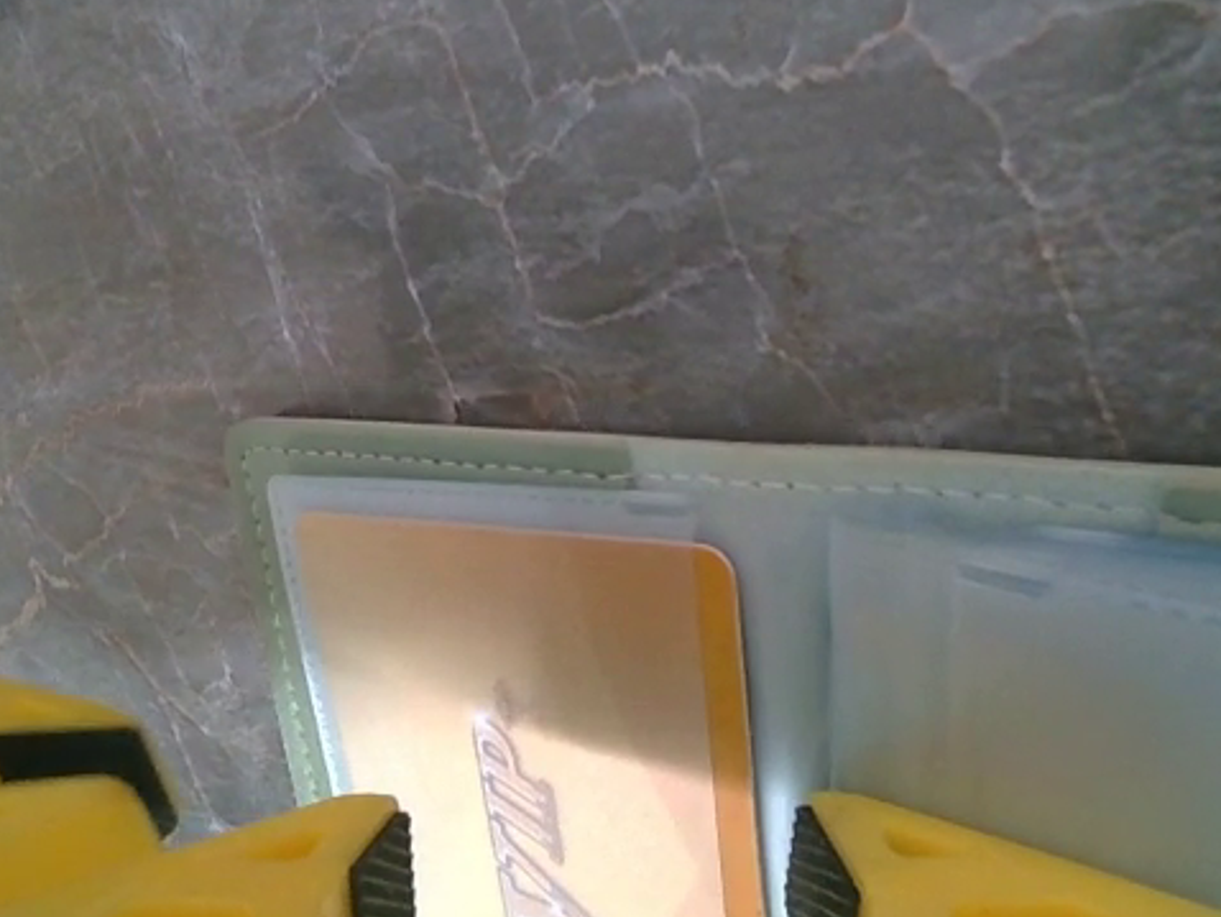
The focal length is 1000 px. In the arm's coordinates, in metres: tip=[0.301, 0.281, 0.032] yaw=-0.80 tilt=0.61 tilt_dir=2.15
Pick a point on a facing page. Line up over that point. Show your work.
Facing page: pixel (1099, 675)
Going straight down, the gripper lands at: (649, 788)
Offset right in the picture ≈ 0.037 m
Offset up in the picture ≈ 0.025 m
Picture right, in the arm's axes = (cos(yaw), sin(yaw)) = (cos(-0.80), sin(-0.80)) = (0.697, -0.717)
Picture up, in the arm's axes = (-sin(yaw), cos(yaw)) = (0.717, 0.697)
Move = offset right × picture right + offset up × picture up = 0.037 × (0.697, -0.717) + 0.025 × (0.717, 0.697) = (0.044, -0.009) m
Goal = tip + move = (0.301, 0.281) + (0.044, -0.009) = (0.345, 0.272) m
Length of the move = √(0.044² + (-0.009)²) = 0.045 m
Lined up to begin with (within 0.02 m)? 0.045 ≥ 0.02, so no
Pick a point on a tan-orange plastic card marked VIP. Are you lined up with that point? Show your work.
Tan-orange plastic card marked VIP: pixel (537, 701)
Going straight down, the gripper lands at: (649, 788)
Offset right in the picture ≈ -0.014 m
Offset up in the picture ≈ 0.005 m
Picture right, in the arm's axes = (cos(yaw), sin(yaw)) = (cos(-0.80), sin(-0.80)) = (0.697, -0.717)
Picture up, in the arm's axes = (-sin(yaw), cos(yaw)) = (0.717, 0.697)
Move = offset right × picture right + offset up × picture up = -0.014 × (0.697, -0.717) + 0.005 × (0.717, 0.697) = (-0.006, 0.014) m
Goal = tip + move = (0.301, 0.281) + (-0.006, 0.014) = (0.295, 0.295) m
Length of the move = √((-0.006)² + 0.014²) = 0.015 m
Lined up (within 0.02 m)? 0.015 < 0.02, so yes
